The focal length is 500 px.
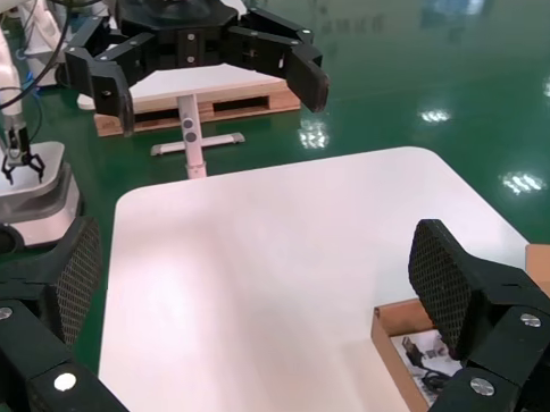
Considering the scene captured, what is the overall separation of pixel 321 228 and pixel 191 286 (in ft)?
0.75

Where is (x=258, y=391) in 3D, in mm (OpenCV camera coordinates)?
(-19, 199, 534)

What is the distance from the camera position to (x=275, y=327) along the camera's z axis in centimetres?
61.0

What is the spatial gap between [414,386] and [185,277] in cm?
32.6

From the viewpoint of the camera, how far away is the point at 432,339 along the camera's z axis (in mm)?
573

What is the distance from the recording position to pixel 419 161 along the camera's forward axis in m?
0.93

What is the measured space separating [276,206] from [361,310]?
258 mm

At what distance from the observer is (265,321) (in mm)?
617

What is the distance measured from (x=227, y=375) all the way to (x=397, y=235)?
347 mm

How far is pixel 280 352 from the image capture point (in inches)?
22.82

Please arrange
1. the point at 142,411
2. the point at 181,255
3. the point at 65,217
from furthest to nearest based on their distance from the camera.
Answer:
the point at 65,217 → the point at 181,255 → the point at 142,411

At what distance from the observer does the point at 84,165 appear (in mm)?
2445

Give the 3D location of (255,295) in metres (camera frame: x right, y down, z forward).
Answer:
(-0.028, 0.118, 0.655)

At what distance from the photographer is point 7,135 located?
1.65m

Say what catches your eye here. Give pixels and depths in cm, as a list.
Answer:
- box [394, 319]: 57.4 cm

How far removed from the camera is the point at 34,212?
1866 mm

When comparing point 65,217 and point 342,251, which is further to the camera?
point 65,217

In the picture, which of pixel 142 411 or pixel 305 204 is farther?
pixel 305 204
